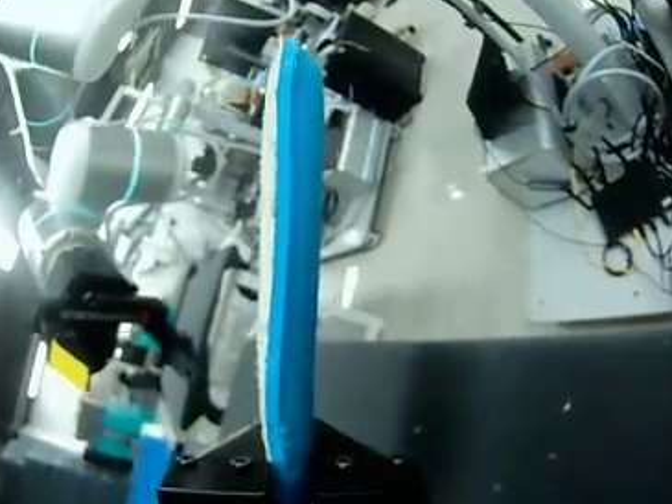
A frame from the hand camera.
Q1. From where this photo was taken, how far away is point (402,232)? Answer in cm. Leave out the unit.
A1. 177.0

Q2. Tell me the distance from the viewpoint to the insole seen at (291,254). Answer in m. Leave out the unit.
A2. 0.076

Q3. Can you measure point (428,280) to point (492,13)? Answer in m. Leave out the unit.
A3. 1.014

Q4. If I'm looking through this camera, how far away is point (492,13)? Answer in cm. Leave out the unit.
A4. 102.7

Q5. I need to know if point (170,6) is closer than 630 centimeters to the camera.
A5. Yes

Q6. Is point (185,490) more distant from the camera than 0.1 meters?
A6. No

